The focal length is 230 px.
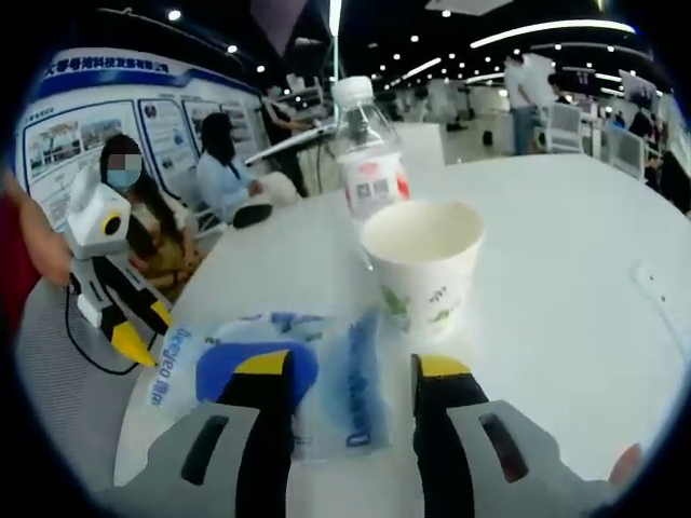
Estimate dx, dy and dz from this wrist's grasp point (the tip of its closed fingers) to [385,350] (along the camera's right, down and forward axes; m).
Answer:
(0.014, 0.012, 0.023)

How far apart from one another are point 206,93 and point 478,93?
4.903m

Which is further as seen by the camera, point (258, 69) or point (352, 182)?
point (258, 69)

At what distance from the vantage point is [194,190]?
187.5 centimetres

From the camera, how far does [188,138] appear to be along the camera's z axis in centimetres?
177.7

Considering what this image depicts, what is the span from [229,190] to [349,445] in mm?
1716

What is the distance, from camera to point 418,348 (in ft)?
0.474

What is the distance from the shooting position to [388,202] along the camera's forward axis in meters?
0.177

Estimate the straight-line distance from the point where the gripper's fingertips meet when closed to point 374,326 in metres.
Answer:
0.017

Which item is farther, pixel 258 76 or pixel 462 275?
pixel 258 76

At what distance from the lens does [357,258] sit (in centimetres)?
25.5

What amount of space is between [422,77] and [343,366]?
5.344 metres

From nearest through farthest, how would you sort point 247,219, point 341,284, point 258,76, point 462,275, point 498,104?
point 462,275
point 341,284
point 247,219
point 498,104
point 258,76

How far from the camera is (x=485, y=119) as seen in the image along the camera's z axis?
11.416 ft

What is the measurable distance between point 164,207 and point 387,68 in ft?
16.345

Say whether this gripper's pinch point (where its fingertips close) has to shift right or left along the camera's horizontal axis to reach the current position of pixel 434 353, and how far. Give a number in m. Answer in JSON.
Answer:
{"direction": "right", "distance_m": 0.046}

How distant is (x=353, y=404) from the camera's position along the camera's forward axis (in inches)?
4.28

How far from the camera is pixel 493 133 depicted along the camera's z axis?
333.8cm

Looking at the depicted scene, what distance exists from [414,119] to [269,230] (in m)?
4.913

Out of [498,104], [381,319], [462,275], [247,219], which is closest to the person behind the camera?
[462,275]

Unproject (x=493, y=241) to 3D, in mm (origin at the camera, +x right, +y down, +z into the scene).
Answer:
(158, -15, 216)

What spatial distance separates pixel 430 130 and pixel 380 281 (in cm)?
189.5

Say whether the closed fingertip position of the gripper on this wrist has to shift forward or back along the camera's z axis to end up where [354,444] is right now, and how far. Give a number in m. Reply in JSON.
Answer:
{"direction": "back", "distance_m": 0.039}

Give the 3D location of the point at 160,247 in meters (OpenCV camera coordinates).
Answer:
(-0.717, -0.026, 0.645)

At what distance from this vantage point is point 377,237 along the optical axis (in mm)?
130

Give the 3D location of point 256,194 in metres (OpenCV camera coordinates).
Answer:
(-0.685, -0.436, 1.536)

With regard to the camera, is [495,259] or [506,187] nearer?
[495,259]
